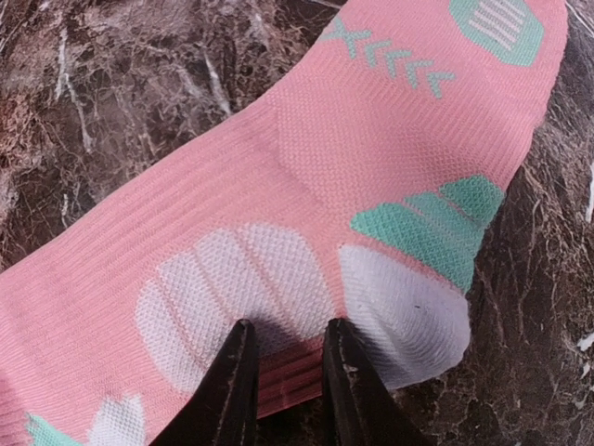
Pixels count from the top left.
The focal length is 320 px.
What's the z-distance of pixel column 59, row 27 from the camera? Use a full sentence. The distance from the camera to pixel column 59, row 27 is 0.115 m.
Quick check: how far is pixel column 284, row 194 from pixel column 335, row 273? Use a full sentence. The distance from pixel column 284, row 194 to pixel column 335, row 273 is 0.027 m.
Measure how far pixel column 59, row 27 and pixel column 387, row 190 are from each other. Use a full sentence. The actual distance between pixel column 59, row 27 and pixel column 387, row 190 is close to 0.177 m.
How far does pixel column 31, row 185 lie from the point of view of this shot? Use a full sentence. Looking through the camera, pixel column 31, row 185 is about 0.104 m away.
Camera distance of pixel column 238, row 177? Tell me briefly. Pixel column 238, row 177 sits 0.094 m from the camera.
